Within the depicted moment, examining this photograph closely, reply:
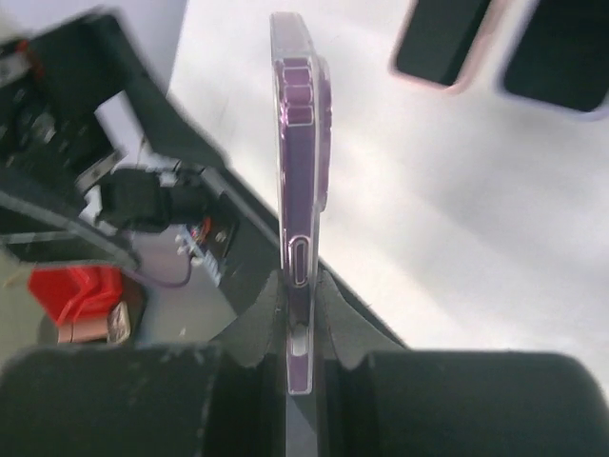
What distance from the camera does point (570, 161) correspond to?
0.23m

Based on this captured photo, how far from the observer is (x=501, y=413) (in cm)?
3.0

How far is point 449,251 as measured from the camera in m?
0.30

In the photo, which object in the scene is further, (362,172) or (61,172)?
(362,172)

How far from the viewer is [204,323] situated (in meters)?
0.60

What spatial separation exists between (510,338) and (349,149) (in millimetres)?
216

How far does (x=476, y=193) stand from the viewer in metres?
0.28

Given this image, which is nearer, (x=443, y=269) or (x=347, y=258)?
(x=443, y=269)

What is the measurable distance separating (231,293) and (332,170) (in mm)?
248

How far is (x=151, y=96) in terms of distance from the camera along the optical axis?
0.818 feet

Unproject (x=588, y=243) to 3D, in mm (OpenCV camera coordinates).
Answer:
(177, 6, 230)

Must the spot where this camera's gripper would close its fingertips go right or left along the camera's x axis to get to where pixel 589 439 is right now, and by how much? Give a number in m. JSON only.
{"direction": "right", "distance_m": 0.024}

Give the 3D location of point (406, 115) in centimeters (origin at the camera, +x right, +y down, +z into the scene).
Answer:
(8.8, -10.2, 32.1)

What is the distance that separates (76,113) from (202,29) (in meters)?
0.43

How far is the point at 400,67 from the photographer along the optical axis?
31.2 cm

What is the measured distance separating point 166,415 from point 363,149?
0.34 meters

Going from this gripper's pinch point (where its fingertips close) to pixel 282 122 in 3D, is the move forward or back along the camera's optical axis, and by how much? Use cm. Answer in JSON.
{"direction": "back", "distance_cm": 6.3}

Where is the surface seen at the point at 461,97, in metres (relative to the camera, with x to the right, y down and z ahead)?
(0.120, -0.105, 0.285)

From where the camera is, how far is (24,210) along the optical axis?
0.19 metres

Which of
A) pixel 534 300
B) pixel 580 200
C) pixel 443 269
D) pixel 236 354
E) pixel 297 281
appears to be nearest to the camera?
pixel 236 354

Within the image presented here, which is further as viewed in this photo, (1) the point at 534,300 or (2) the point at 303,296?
(1) the point at 534,300

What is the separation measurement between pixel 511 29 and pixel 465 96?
5.0cm

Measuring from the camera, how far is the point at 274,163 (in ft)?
1.50

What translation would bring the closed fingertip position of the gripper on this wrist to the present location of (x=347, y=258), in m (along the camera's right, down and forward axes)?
(0.044, 0.008, 0.226)

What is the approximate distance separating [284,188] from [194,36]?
0.62m

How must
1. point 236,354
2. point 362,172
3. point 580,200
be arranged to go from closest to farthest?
1. point 236,354
2. point 580,200
3. point 362,172

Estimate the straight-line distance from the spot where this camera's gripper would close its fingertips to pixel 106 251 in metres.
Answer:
0.12
